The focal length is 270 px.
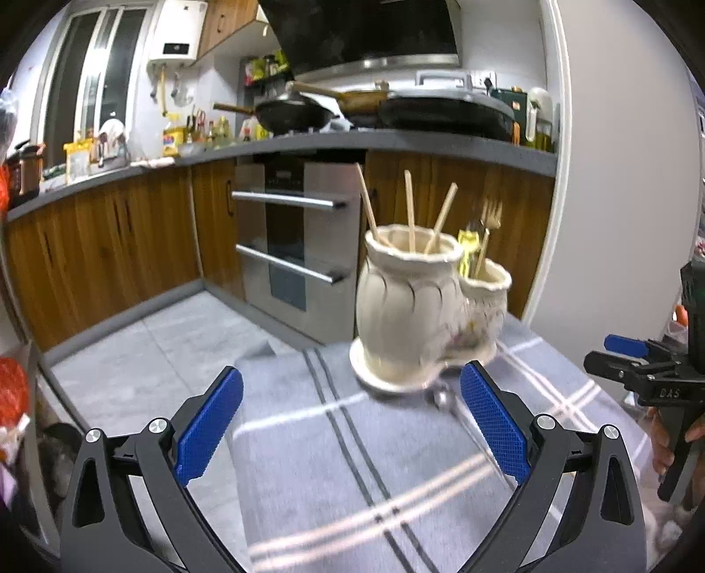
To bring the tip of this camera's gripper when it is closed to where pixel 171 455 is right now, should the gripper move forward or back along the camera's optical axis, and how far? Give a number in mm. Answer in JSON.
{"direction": "back", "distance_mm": 76}

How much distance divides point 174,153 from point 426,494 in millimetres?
1815

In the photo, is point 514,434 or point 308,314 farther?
point 308,314

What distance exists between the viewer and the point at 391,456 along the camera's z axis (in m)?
0.201

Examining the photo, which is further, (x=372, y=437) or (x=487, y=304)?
(x=487, y=304)

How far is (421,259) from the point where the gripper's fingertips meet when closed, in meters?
0.098

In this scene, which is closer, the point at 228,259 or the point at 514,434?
the point at 514,434

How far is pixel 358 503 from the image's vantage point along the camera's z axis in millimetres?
160

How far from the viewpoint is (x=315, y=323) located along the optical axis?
0.927m

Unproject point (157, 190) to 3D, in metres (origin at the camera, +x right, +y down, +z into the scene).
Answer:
(-0.954, -0.493, 1.006)

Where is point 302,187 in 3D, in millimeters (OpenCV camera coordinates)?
(-147, -302, 740)

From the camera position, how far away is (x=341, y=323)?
848 mm

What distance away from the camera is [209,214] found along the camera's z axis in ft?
3.686

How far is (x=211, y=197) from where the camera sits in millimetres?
1062

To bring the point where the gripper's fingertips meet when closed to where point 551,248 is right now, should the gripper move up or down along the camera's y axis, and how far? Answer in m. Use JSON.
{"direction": "up", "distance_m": 0.103}

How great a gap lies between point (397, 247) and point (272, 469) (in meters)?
0.230

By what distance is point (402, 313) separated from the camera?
0.691 ft

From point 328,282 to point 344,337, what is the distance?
0.211 metres

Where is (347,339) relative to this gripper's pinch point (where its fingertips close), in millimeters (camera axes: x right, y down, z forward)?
(-16, 119, 729)

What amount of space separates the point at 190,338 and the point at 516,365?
1.228 m

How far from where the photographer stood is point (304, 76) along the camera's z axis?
1.106 meters

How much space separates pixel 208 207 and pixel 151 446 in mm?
1303

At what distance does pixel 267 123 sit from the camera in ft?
3.165

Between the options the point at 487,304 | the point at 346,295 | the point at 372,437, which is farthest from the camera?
the point at 346,295

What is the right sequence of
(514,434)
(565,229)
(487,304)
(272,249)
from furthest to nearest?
1. (272,249)
2. (565,229)
3. (487,304)
4. (514,434)

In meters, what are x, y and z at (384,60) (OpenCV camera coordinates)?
(0.139, -1.007, 0.860)

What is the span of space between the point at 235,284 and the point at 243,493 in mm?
1135
